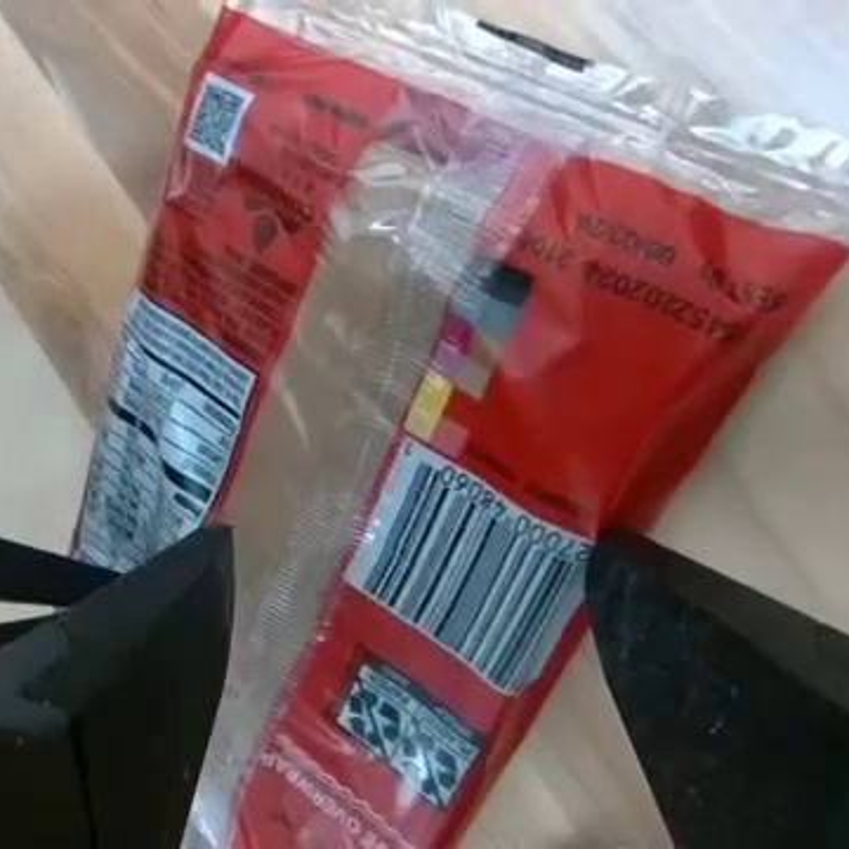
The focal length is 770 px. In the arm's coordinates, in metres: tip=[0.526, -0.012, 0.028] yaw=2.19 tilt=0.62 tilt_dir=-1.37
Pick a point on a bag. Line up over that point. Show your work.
Bag: pixel (453, 425)
Spot straight below the gripper: (437, 543)
Gap right in the picture ≈ 0.002 m
Gap up in the picture ≈ 0.018 m
Picture right, in the arm's axes = (cos(yaw), sin(yaw)) = (cos(2.19), sin(2.19)) = (-0.580, 0.814)
Picture up, in the arm's axes = (-sin(yaw), cos(yaw)) = (-0.814, -0.580)
Move = gap right · picture right + gap up · picture up = 0.002 · (-0.580, 0.814) + 0.018 · (-0.814, -0.580) = (-0.016, -0.009) m
New position = tip + move = (0.526, -0.012) + (-0.016, -0.009) = (0.510, -0.021) m
Distance to move = √((-0.016)² + (-0.009)²) = 0.018 m
Lined up already (within 0.02 m)? 0.018 < 0.02, so yes
